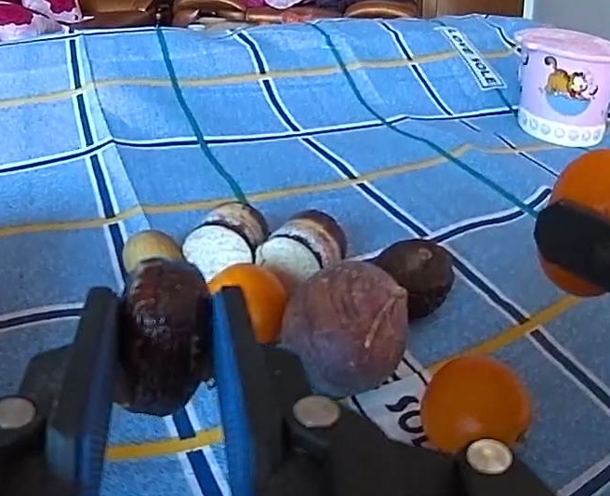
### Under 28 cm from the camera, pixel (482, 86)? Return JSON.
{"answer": false}

